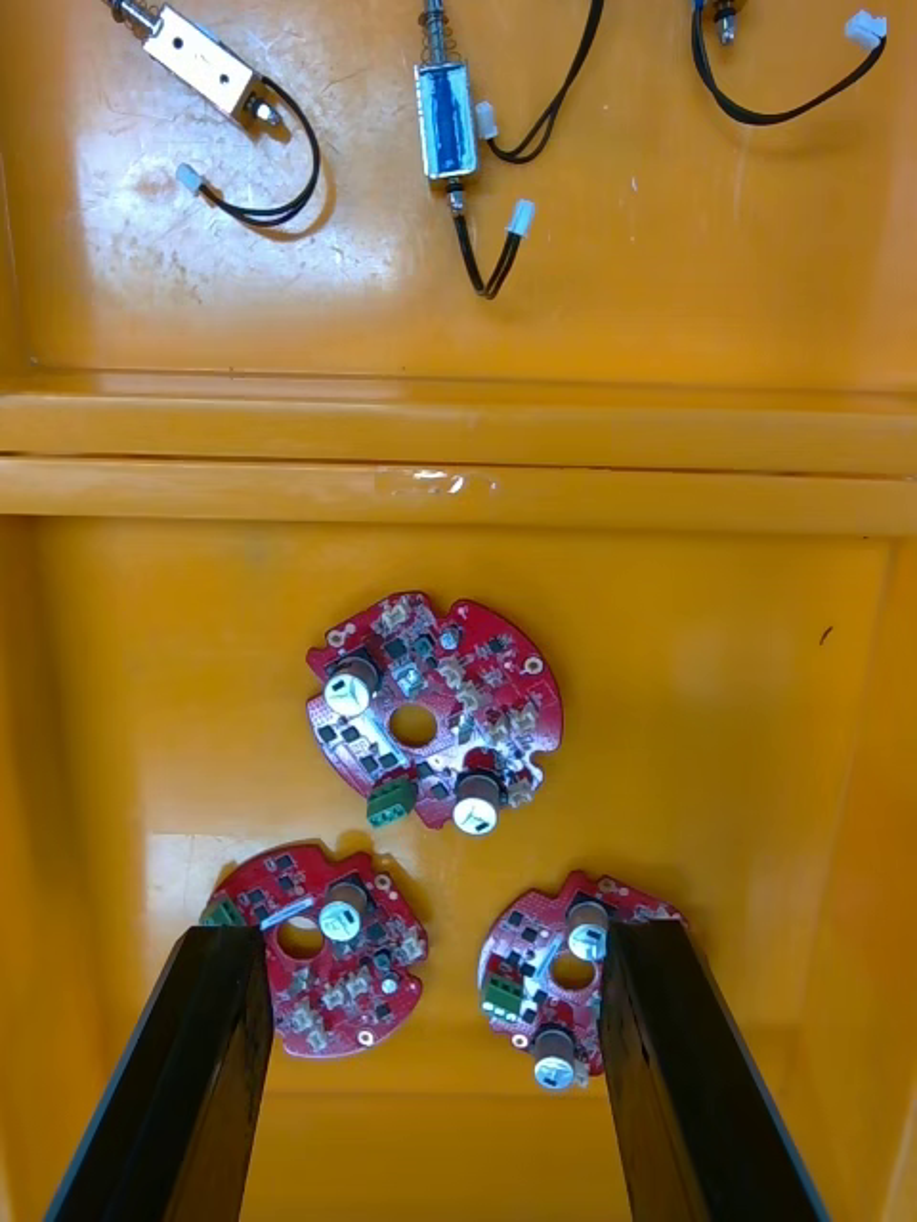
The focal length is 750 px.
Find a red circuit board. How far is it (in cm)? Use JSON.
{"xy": [495, 697], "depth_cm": 26.1}
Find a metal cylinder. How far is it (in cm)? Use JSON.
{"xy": [554, 1058], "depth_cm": 29.6}
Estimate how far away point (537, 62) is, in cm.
22.0
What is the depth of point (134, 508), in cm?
19.4
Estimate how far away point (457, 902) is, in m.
0.301
